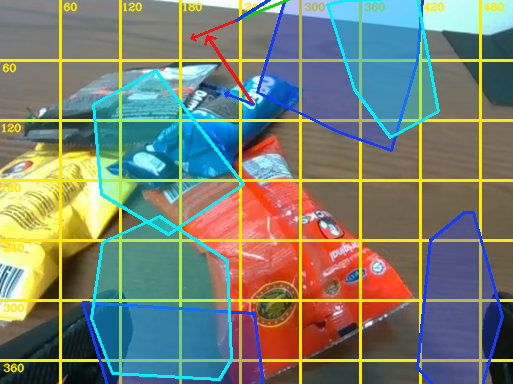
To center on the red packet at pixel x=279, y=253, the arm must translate left.
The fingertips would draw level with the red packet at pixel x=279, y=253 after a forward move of 0.110 metres.
